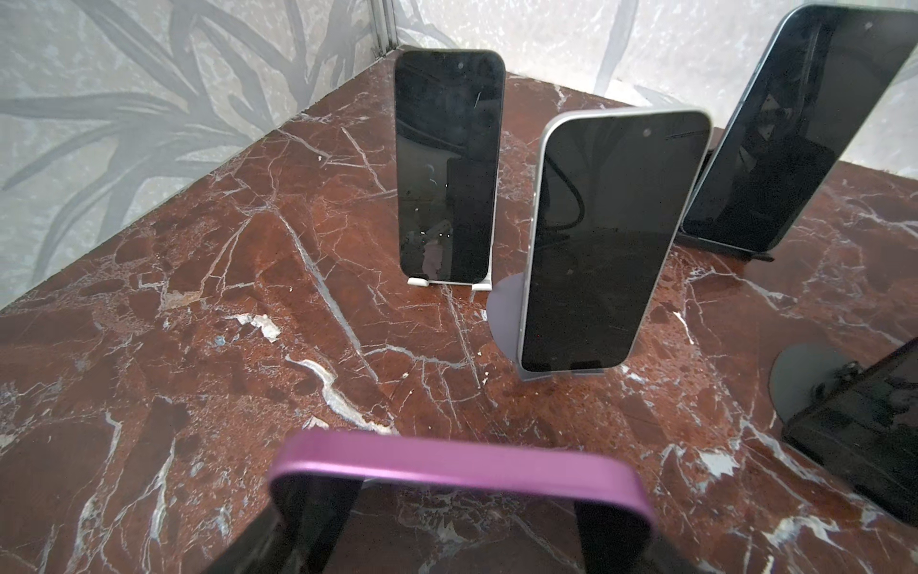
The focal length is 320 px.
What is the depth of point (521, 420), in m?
0.22
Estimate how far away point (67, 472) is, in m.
0.22
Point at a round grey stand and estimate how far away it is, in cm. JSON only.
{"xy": [808, 363], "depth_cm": 23.4}
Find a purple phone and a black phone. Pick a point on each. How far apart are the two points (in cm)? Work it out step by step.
Purple phone: pixel (435, 481), depth ~ 5.3 cm
Black phone: pixel (447, 82), depth ~ 20.6 cm
Gap across the image ~ 15.3 cm
Depth gap = 20.6 - 5.3 = 15.3 cm
Total distance = sqrt(gap across the image**2 + depth gap**2) = sqrt(15.3**2 + 15.3**2) = 21.6 cm
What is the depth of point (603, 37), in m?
0.43
